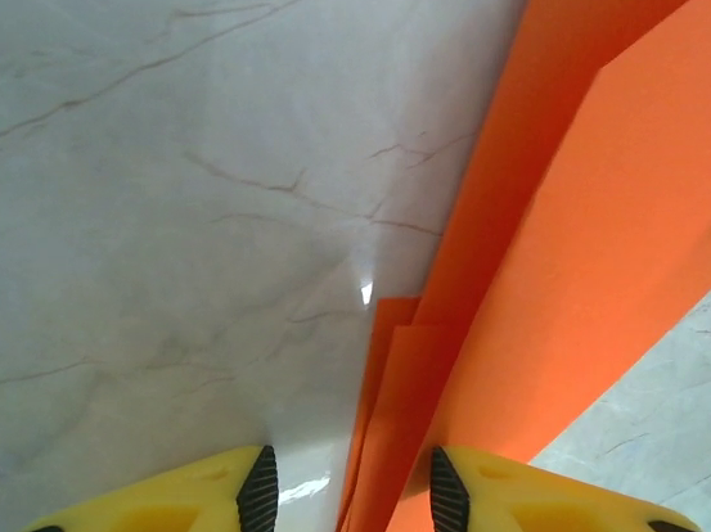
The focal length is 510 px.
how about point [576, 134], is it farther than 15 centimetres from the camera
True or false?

false

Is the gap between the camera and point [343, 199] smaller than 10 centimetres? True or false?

true

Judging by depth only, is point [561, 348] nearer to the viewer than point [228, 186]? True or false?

false

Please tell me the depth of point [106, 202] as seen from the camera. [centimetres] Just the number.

6.6

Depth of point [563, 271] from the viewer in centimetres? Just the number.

10.6

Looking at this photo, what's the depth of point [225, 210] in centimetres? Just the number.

7.3

